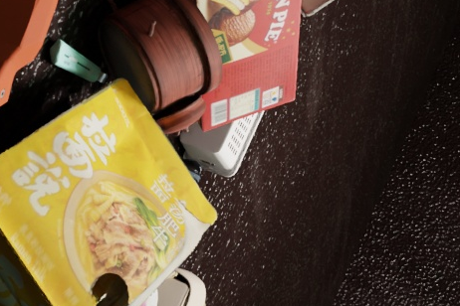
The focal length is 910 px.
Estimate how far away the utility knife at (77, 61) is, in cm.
85.7
